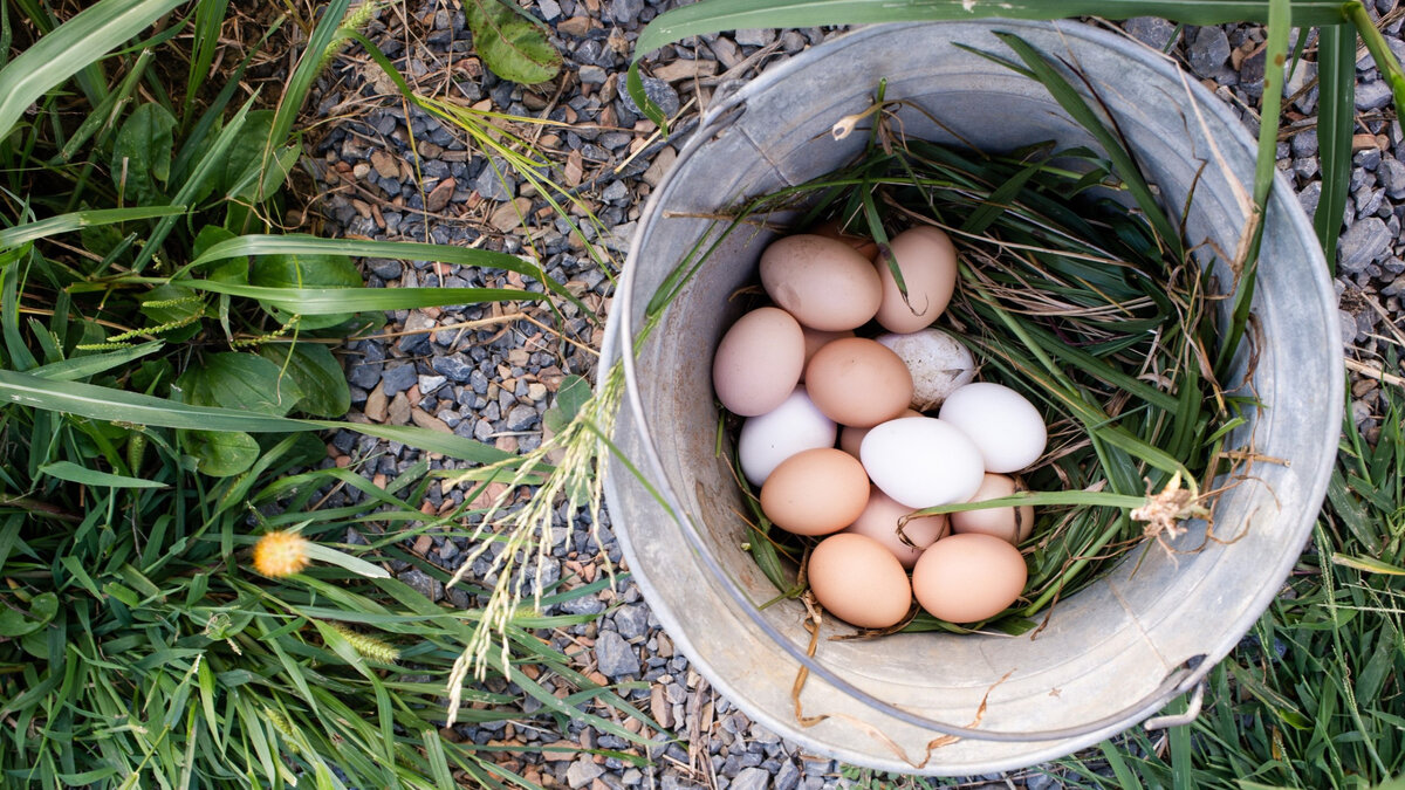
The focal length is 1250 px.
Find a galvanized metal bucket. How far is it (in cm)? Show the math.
Location: (1096, 623)
Edge pixels: (939, 769), (984, 21)
Span in the image = sqrt((984 - 939)^2 + (769 - 21)^2) = 749 px
Actual span ≈ 32.3 cm
Depth = focal length * actual span / span in the image = 1250 * 32.3 / 749 = 53.9 cm
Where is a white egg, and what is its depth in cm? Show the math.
Location: (922, 461)
Edge pixels: (858, 447), (984, 476)
Span in the image = sqrt((984 - 858)^2 + (476 - 447)^2) = 129 px
Actual span ≈ 5.9 cm
Depth = focal length * actual span / span in the image = 1250 * 5.9 / 129 = 57.2 cm
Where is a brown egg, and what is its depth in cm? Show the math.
Location: (968, 578)
Edge pixels: (912, 586), (1027, 570)
Span in the image = sqrt((1027 - 912)^2 + (586 - 570)^2) = 116 px
Actual span ≈ 5.4 cm
Depth = focal length * actual span / span in the image = 1250 * 5.4 / 116 = 58.2 cm
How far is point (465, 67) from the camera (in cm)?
63.8
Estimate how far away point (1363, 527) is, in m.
0.620
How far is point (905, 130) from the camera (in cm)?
59.8
